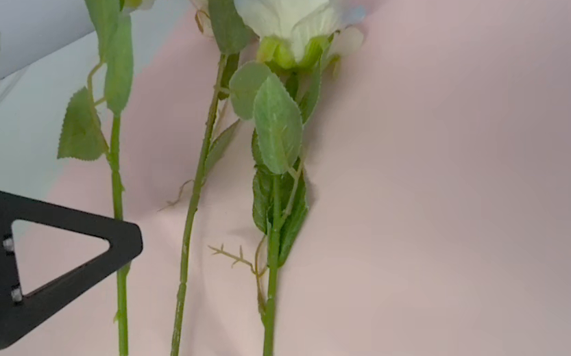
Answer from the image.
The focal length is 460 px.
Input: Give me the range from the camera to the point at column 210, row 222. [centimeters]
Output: 31.5 centimeters.
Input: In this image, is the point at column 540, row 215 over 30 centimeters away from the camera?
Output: No.
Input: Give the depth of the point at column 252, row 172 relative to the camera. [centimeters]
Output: 31.2 centimeters.
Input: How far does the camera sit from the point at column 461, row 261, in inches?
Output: 8.8 inches.
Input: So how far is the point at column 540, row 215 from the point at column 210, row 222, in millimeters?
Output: 197 millimeters.
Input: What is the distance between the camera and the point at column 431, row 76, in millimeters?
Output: 269 millimeters.
